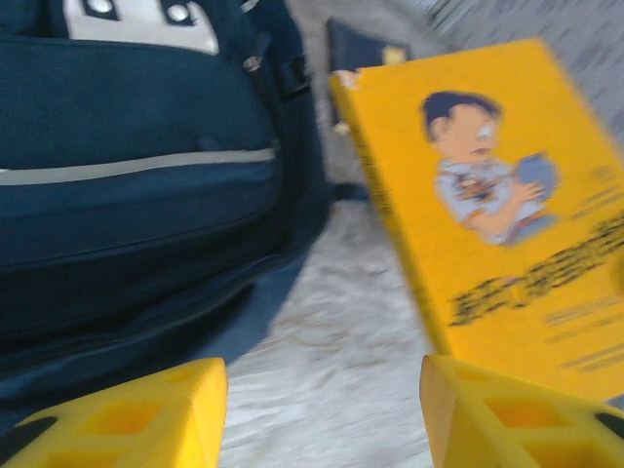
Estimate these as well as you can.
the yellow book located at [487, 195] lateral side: right
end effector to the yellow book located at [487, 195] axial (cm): 13.0
